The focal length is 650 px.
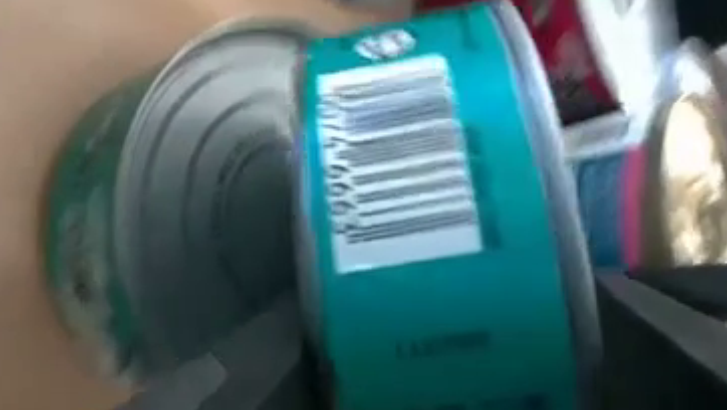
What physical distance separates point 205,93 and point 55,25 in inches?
1.44

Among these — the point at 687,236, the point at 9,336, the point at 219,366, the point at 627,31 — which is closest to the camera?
the point at 219,366

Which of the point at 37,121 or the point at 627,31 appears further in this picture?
the point at 627,31

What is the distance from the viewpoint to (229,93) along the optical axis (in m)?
0.13

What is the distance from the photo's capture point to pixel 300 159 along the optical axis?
8.4cm

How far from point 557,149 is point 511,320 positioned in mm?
22

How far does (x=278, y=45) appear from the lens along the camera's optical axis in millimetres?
134

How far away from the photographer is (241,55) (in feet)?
0.42

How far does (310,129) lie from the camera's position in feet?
0.28

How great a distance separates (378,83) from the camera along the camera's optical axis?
0.09 meters

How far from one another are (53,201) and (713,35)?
1.06m

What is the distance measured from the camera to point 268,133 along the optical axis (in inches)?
5.09

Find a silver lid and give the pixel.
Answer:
[193,195]

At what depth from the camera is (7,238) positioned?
0.12 m

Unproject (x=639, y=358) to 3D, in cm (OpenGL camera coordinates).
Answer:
(3.6, -2.0, -8.2)

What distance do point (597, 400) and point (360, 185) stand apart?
0.04 metres

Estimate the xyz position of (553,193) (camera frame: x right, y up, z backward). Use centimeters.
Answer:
(2.3, 0.1, -7.6)

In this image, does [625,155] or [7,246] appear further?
[625,155]

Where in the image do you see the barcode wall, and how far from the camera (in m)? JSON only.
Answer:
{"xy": [394, 185], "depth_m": 0.079}
